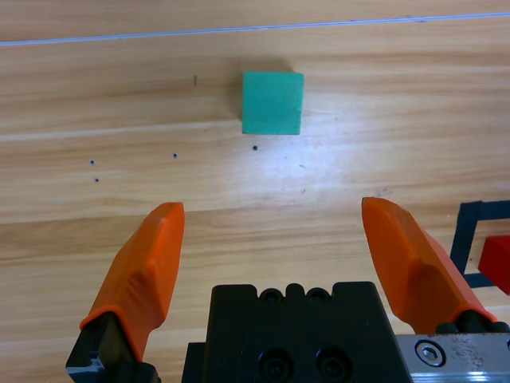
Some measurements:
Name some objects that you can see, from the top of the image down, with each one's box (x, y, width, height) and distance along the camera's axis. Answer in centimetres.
- green cube: [242, 72, 62, 63], 20.8 cm
- red cube: [478, 235, 32, 60], 30.0 cm

